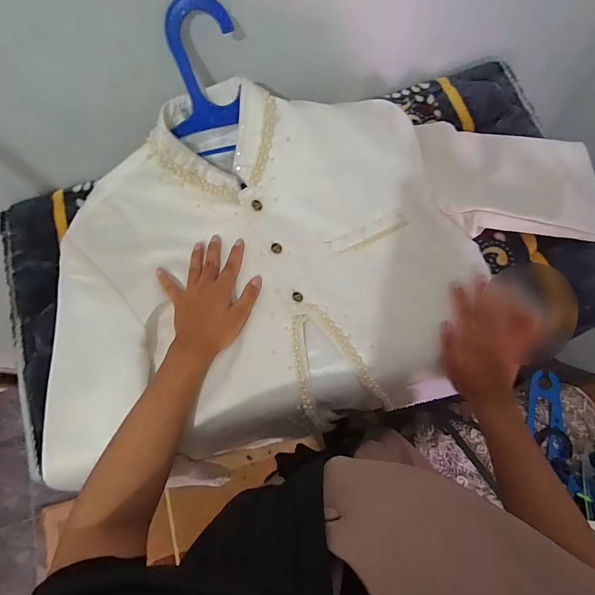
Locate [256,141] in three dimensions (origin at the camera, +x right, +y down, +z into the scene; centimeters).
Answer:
(-4.9, -19.3, 44.8)

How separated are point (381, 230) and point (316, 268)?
0.100 meters

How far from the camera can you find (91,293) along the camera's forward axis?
1.474 ft

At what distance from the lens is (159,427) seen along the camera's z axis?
1.228ft

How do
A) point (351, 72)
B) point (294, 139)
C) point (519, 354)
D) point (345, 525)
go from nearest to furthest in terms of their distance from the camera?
point (345, 525)
point (519, 354)
point (294, 139)
point (351, 72)

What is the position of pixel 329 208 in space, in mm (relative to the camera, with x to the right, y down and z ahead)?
(44, -117, 465)

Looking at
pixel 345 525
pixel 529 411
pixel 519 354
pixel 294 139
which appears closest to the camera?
pixel 345 525

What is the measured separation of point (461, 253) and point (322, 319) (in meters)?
0.187

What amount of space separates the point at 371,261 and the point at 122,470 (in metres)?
0.362

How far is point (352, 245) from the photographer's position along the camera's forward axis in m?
0.462

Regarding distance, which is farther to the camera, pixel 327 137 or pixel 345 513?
pixel 327 137

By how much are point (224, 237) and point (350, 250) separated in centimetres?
17.1

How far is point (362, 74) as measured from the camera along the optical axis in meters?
0.512

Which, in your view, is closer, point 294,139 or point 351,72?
point 294,139

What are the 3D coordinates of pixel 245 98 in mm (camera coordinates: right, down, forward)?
(-60, -236, 432)

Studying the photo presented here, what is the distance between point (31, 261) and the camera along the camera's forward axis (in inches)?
20.35

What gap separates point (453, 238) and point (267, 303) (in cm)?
24.5

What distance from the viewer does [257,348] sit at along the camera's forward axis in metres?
0.428

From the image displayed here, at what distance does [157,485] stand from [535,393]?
0.806 metres

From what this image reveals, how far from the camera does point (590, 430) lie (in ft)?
2.391

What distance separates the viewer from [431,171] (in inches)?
17.69

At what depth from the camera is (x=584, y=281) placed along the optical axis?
1.355ft

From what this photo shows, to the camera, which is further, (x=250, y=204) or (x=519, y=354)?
(x=250, y=204)
